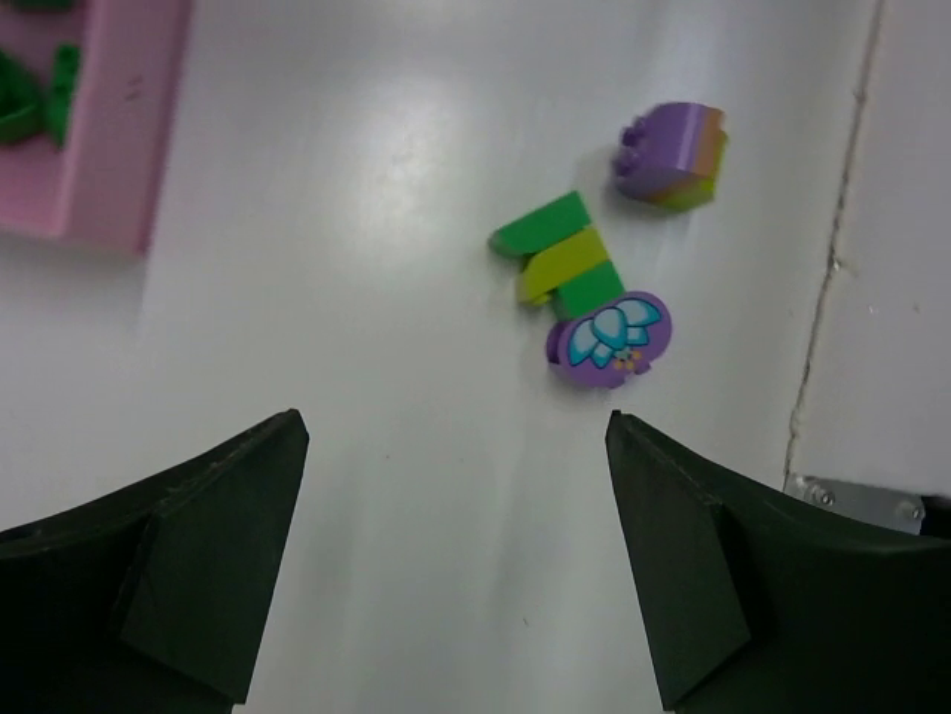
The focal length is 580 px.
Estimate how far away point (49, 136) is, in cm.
28.6
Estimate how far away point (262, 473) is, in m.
0.123
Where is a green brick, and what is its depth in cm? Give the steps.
Location: (559, 219)
Edge pixels: (497, 251), (584, 207)
Apparent size = sqrt((584 - 497)^2 + (251 - 207)^2) = 97 px
True size: about 4.9 cm
Distance = focal length * true size / apparent size = 580 * 4.9 / 97 = 29.3 cm
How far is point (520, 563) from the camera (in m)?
0.331
